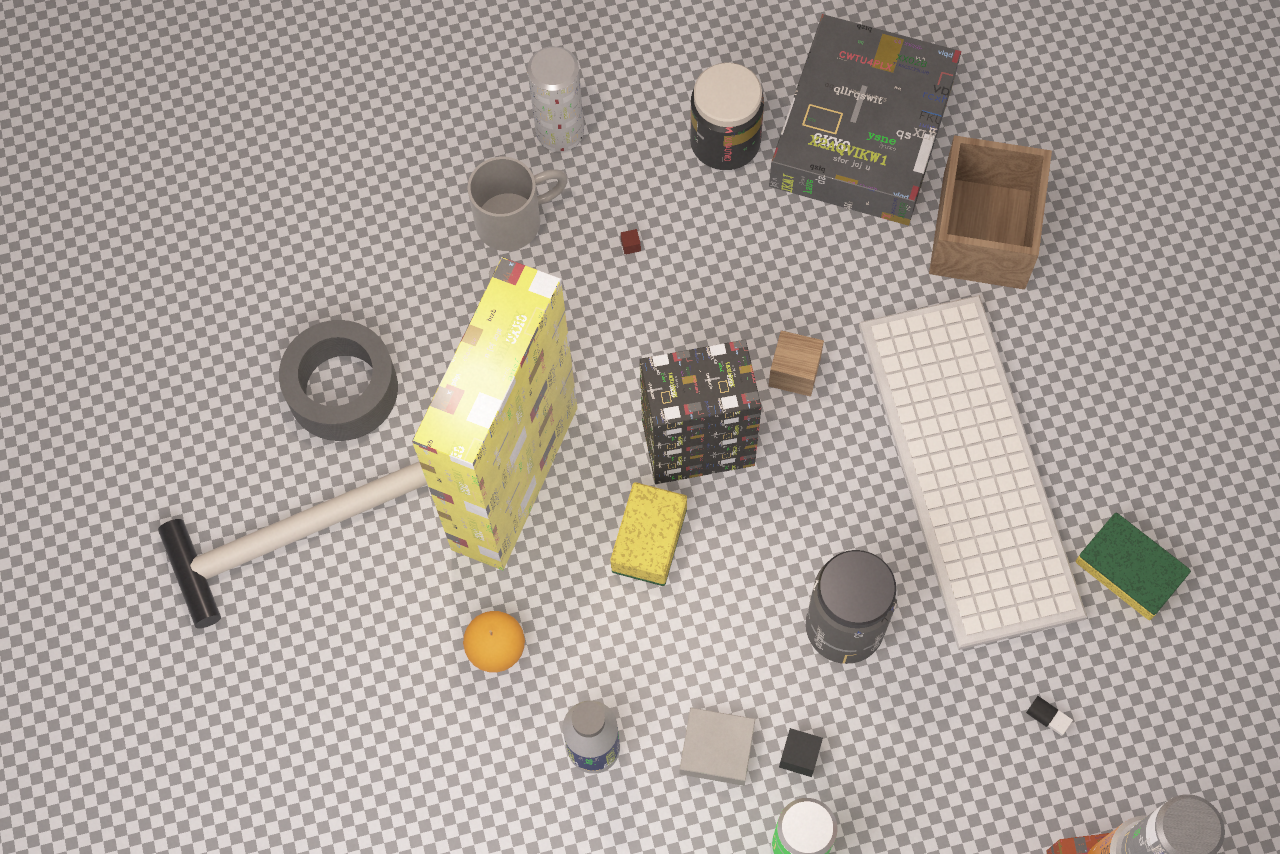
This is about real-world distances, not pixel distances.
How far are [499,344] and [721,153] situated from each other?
477 mm

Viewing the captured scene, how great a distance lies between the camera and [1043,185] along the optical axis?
1.958m

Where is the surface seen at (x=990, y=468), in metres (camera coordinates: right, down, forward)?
(0.353, 0.042, 1.918)

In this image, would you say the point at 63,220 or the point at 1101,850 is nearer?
the point at 1101,850

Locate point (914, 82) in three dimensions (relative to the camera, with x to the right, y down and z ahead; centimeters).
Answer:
(29.3, -36.8, 203.4)

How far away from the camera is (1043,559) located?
1.882m

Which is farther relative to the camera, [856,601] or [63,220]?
[63,220]

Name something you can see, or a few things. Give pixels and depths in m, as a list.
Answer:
- block [630,241]: 2.013 m
- bottle [591,736]: 1.719 m

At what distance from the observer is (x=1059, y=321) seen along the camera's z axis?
6.531 ft

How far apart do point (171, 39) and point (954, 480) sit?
99.8cm

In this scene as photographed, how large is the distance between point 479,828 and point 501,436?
1.303 feet

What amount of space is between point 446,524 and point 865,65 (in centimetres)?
67.9

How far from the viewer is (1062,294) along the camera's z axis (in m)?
2.002

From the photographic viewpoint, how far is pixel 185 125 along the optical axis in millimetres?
2094

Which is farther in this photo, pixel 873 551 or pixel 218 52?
pixel 218 52

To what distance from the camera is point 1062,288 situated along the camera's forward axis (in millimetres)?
2004

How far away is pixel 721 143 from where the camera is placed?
6.571 feet

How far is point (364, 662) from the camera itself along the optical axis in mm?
1870
